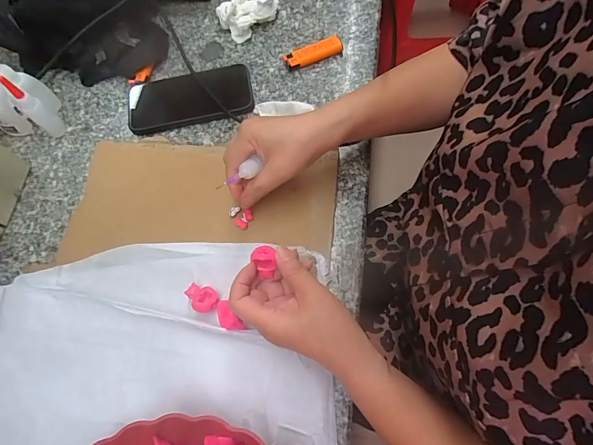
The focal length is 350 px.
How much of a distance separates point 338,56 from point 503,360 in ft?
1.39

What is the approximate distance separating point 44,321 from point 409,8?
4.469 feet

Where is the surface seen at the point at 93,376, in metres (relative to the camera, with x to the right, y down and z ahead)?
(-0.190, 0.144, 0.325)

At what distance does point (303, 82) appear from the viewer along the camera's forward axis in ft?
1.53

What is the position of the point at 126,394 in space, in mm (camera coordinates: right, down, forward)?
(-156, 157, 318)

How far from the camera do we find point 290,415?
30.4 centimetres

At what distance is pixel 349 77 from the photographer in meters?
0.46

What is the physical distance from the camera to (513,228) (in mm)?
207

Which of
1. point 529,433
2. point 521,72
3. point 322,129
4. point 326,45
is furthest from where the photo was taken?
point 326,45

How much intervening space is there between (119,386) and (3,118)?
0.38 meters

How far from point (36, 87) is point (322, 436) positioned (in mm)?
528

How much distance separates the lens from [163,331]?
337 millimetres

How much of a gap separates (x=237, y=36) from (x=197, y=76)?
0.323 ft

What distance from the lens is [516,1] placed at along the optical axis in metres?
0.23

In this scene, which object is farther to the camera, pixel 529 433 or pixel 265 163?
pixel 265 163

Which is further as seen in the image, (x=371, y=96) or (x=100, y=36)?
(x=100, y=36)

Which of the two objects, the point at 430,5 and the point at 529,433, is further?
the point at 430,5

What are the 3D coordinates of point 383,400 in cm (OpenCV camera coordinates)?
(6.9, 14.1, 27.5)

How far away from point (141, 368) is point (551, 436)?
316 millimetres

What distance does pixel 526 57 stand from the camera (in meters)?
0.24

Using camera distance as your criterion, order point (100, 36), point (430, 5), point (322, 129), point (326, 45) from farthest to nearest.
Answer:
1. point (430, 5)
2. point (100, 36)
3. point (326, 45)
4. point (322, 129)

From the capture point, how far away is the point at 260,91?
0.47 m

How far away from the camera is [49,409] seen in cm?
31.3
